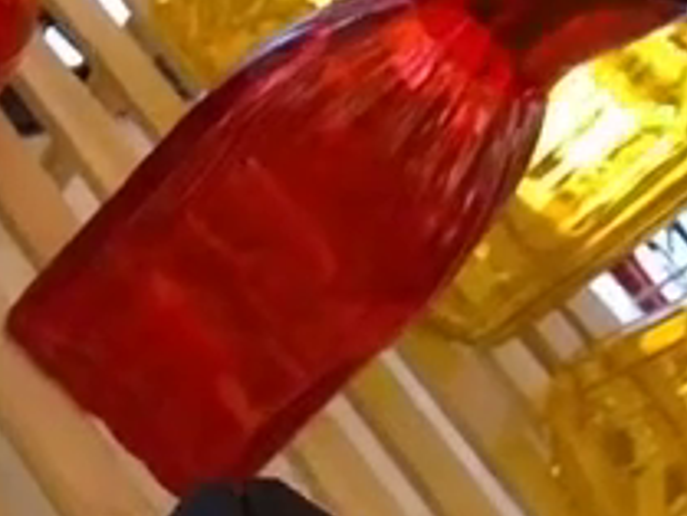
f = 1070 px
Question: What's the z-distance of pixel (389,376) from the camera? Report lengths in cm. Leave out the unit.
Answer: 24.6

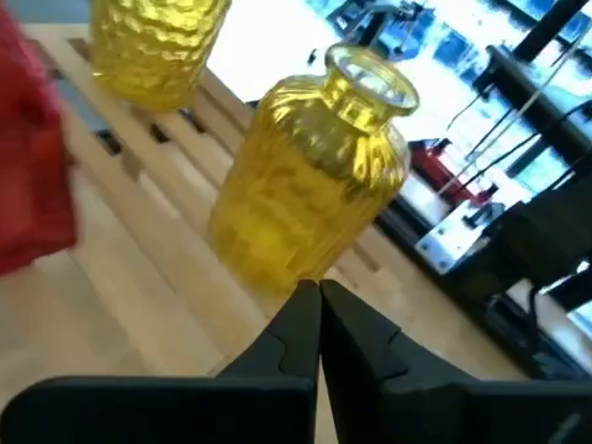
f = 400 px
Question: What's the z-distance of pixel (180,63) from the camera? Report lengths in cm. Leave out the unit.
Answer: 21.2

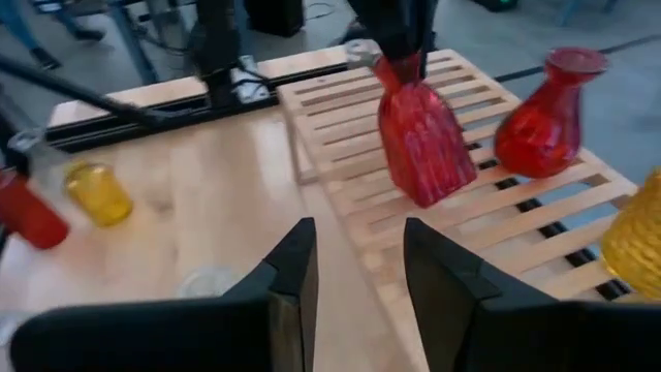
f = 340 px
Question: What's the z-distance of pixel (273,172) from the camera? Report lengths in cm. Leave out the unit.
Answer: 56.0

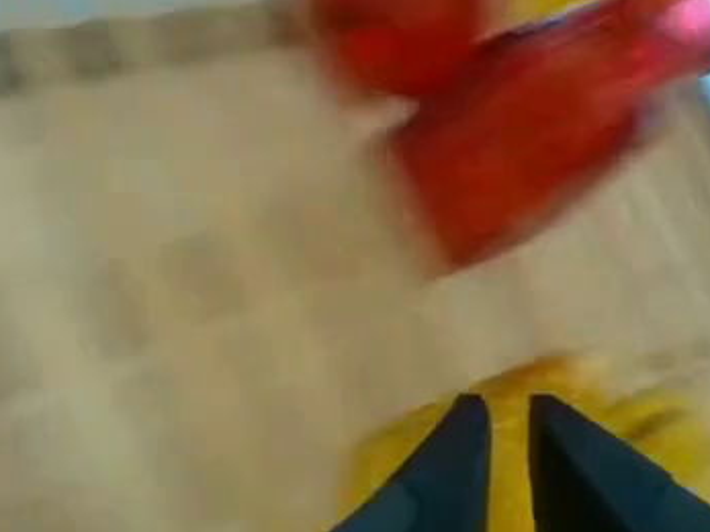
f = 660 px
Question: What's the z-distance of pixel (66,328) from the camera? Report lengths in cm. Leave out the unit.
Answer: 33.3

